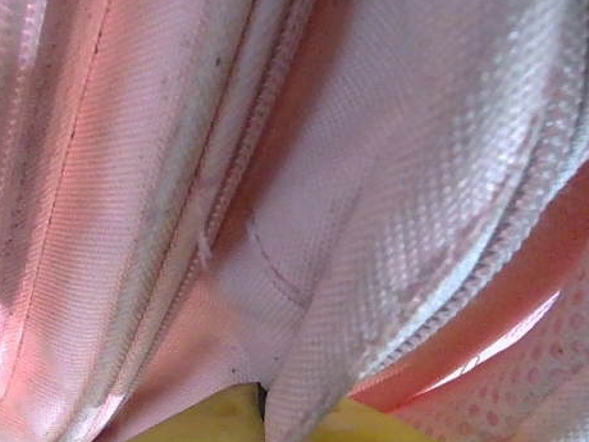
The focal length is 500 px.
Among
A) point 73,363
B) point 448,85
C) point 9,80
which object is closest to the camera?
point 448,85

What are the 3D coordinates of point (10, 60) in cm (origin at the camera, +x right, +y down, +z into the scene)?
(-5.1, -2.9, 8.6)

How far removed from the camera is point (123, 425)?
129mm

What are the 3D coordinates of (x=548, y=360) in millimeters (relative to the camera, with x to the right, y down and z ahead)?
(45, 25, 90)

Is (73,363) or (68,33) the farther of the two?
(73,363)

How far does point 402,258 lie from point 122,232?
5.5 cm

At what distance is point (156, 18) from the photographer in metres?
0.082

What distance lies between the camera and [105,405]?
0.115 metres

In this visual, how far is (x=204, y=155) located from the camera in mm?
90

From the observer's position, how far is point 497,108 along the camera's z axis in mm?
62

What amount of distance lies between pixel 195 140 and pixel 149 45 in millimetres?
18

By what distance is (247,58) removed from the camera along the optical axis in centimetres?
8.2

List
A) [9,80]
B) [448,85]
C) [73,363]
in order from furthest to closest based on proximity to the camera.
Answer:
[73,363]
[9,80]
[448,85]

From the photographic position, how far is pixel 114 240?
3.81 inches

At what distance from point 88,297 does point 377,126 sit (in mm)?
69

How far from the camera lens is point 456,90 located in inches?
2.46

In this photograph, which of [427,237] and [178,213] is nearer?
[427,237]

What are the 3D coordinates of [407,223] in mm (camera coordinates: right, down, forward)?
(15, 0, 67)

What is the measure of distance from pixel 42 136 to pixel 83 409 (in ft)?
0.211

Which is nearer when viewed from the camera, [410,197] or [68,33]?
[410,197]

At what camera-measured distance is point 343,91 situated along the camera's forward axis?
0.268 ft

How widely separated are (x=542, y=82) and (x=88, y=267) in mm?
87

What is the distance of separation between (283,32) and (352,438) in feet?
0.210
